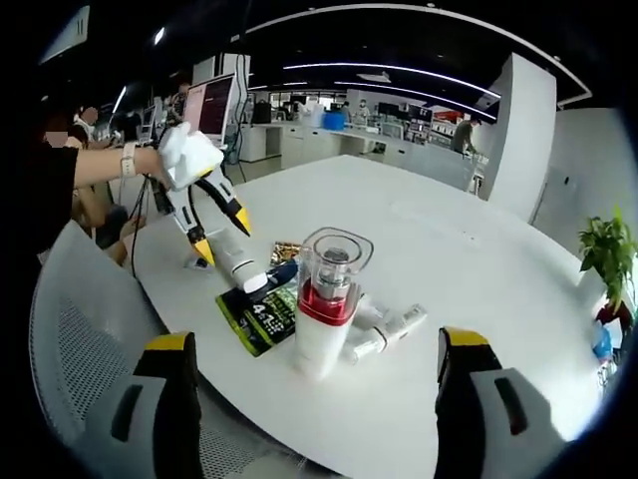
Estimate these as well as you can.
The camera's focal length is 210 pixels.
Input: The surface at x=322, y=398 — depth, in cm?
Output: 17.1 centimeters.
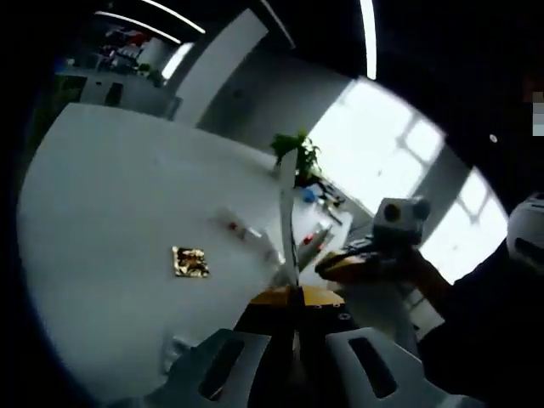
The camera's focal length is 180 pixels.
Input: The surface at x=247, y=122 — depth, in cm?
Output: 274.8 centimeters.
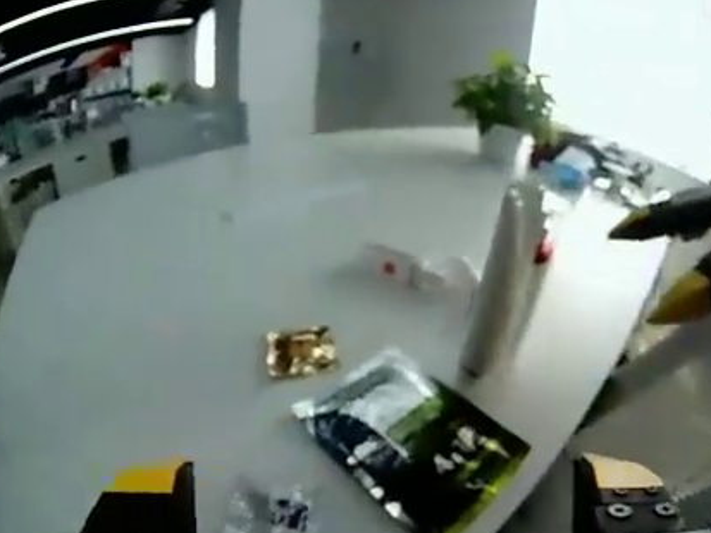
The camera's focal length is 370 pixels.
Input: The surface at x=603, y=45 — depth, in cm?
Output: 160.7 centimeters.
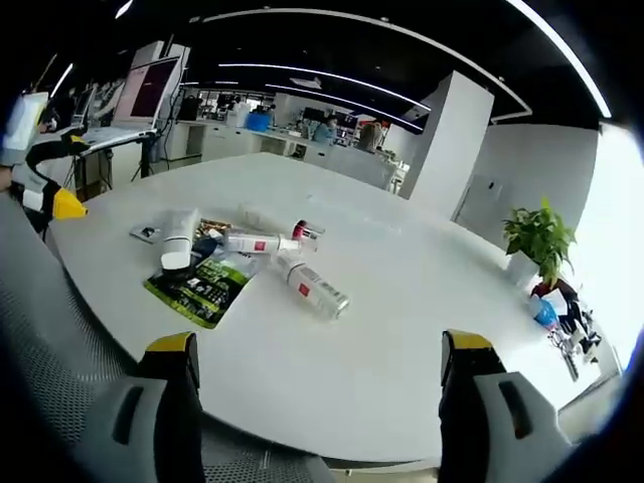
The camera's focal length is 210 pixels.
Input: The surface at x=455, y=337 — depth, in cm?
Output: 8.3 centimeters.
